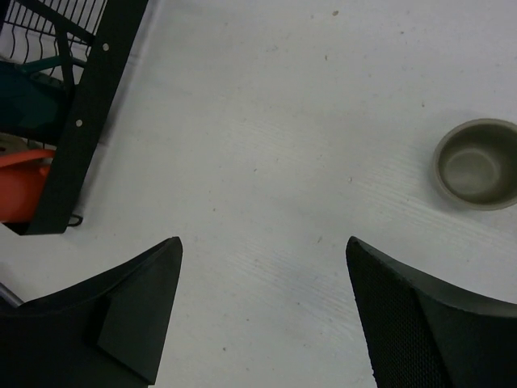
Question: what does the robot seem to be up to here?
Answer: It may be about to move the round container on the right, perhaps to the rack, but the photo doesn't make the task certain.

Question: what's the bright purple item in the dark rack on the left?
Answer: It's orange-red, not purple

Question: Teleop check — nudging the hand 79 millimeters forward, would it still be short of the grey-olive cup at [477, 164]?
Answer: yes

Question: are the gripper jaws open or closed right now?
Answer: The jaws are open with nothing between them.

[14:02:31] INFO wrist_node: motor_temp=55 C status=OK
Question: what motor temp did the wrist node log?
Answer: 55 C

